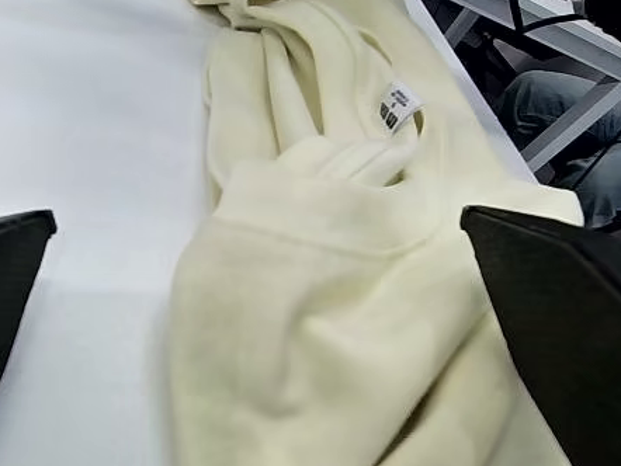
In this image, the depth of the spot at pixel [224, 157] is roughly 14.4 cm.
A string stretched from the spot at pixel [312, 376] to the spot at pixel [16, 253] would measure 6.1 cm.
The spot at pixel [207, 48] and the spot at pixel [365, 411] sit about 17.1 cm from each other.
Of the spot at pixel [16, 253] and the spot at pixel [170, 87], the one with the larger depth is the spot at pixel [170, 87].
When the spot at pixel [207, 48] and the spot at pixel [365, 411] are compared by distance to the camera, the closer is the spot at pixel [365, 411].
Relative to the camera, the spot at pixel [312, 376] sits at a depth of 8.8 cm.
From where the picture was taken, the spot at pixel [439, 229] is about 9.7 cm away.
